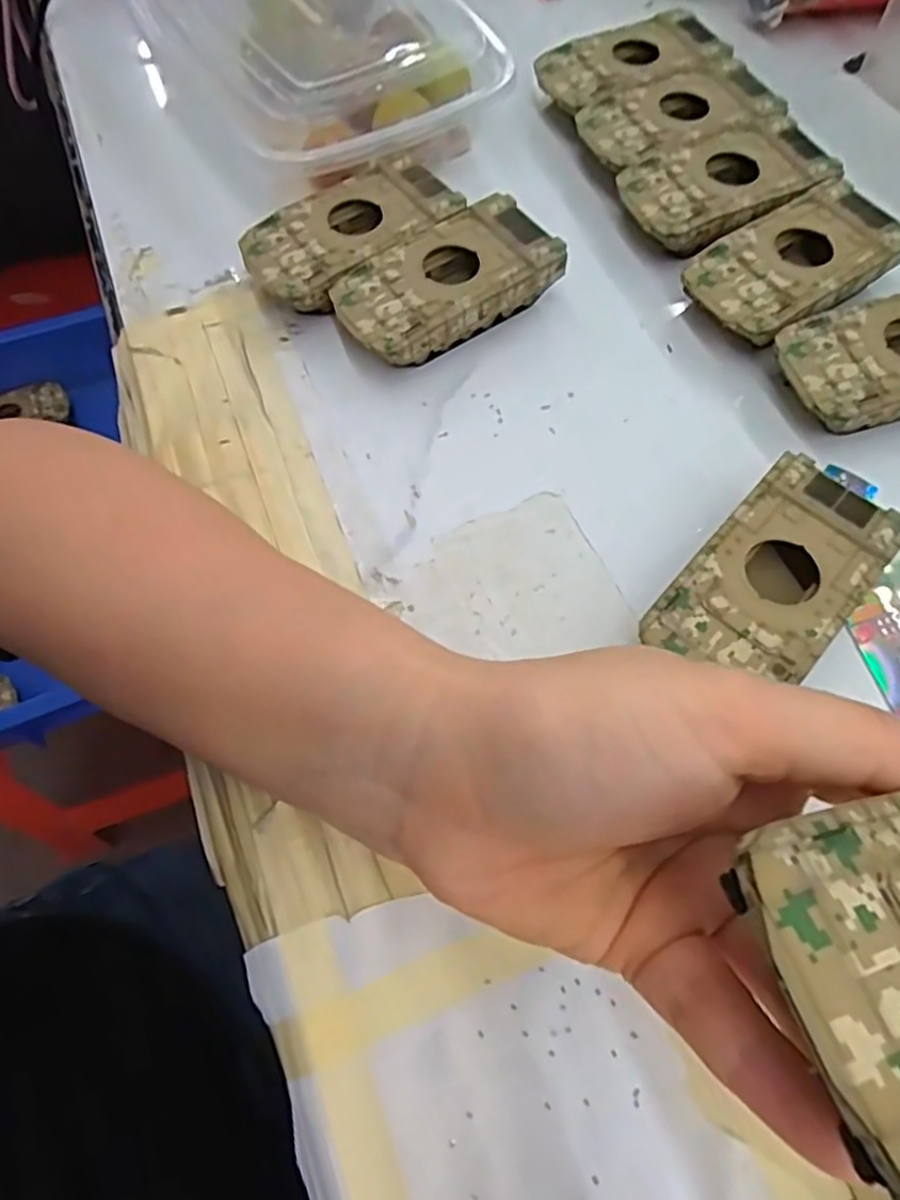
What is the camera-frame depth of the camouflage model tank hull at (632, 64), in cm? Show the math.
Edge pixels: (541, 89), (708, 29)
Real size across the line of sight ≈ 9.6 cm
Size in pixels = √((708 - 541)² + (89 - 29)²) = 177 px
Focal length ≈ 700 px
Depth = focal length · real size / size in pixels = 700 · 9.6 / 177 = 38.0 cm
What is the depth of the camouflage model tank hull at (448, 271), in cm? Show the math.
Edge pixels: (353, 338), (548, 233)
Real size across the line of sight ≈ 9.8 cm
Size in pixels = √((548 - 353)² + (338 - 233)²) = 221 px
Depth = focal length · real size / size in pixels = 700 · 9.8 / 221 = 31.0 cm
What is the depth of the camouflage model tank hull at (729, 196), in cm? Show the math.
Edge pixels: (636, 222), (802, 133)
Real size across the line of sight ≈ 9.0 cm
Size in pixels = √((802 - 636)² + (222 - 133)²) = 188 px
Depth = focal length · real size / size in pixels = 700 · 9.0 / 188 = 33.5 cm
